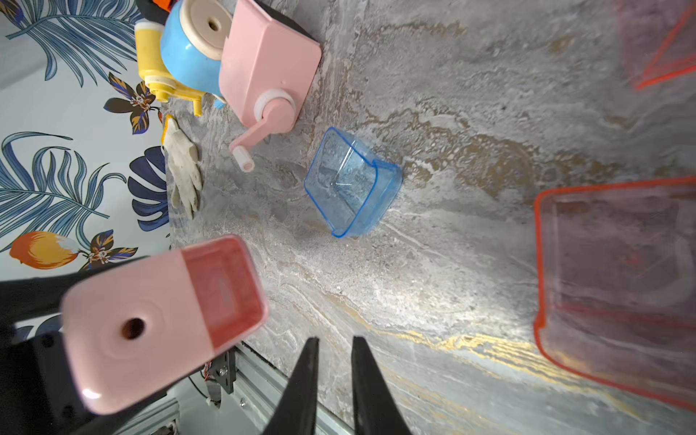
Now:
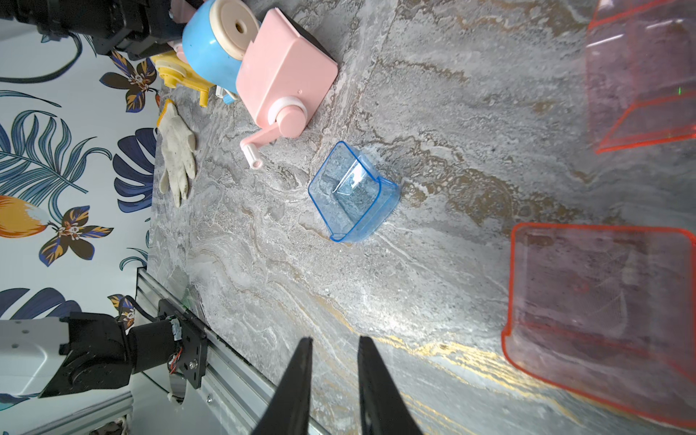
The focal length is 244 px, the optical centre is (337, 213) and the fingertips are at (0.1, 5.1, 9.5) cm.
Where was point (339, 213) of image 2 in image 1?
[340, 205]
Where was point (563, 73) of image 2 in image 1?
out of view
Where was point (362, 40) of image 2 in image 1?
[342, 11]
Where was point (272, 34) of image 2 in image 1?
[244, 24]
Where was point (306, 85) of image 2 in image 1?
[288, 73]
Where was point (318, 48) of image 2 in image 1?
[296, 30]
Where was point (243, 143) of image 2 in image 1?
[232, 146]
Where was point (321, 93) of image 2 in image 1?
[307, 80]
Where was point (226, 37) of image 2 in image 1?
[201, 38]
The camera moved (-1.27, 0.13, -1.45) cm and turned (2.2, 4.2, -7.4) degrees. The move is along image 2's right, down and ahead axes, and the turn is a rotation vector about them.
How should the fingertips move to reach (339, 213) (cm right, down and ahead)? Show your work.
Match in image 1: (340, 205)
Lens distortion: small
Without the rotation = (340, 205) rotated by (-2.2, -4.2, 7.4) degrees = (323, 214)
Disparity in x = 323 - 339 = -16 px
Pixels from centre = 323 - 337 = -14 px
Depth = (focal length * move right - pixels from centre * move ahead) / disparity = (244 * (-1.27) - (-14) * (-1.45)) / (-16) = (-309.88 - 20.3) / (-16) = -330.18 / (-16) = 20.6 cm
Right of the camera = (x - centre x) * depth / focal length = (339 - 337) * 20.6 / 244 = 0.2 cm
Down from the camera = (y - centre y) * depth / focal length = (213 - 213) * 20.6 / 244 = 0.0 cm
From the fingertips = (right, down, depth) - fingertips = (0.2, 0.0, 20.6) - (0.1, 5.1, 9.5) = (0.1, -5.1, 11.1) cm
Would the fingertips close on that exact spot? no
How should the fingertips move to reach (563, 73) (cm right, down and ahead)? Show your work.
Match in image 1: out of view, so can't triangulate
Depth ~ 12.4 cm
Right of the camera ~ 11.6 cm
Down from the camera ~ -6.7 cm
From the fingertips = (right, down, depth) - fingertips = (11.6, -6.7, 12.4) - (0.1, 5.1, 9.5) = (11.5, -11.8, 2.9) cm
Would the fingertips close on that exact spot? no
